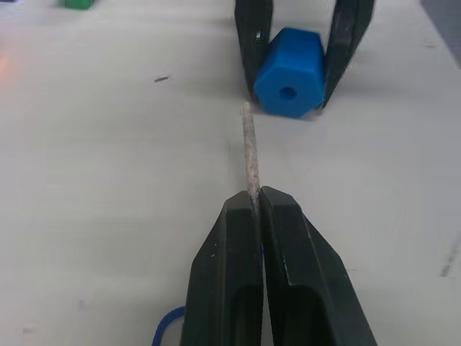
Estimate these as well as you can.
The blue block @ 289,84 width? 27 millimeters
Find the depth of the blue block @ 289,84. 123 millimeters
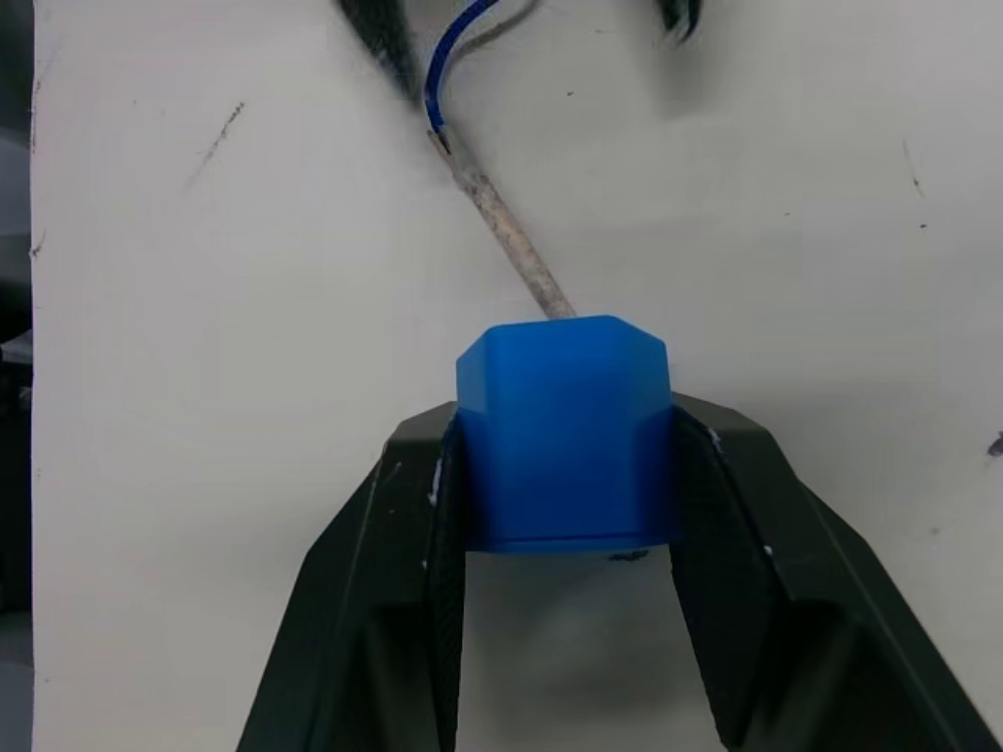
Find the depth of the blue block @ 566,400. 78 millimeters
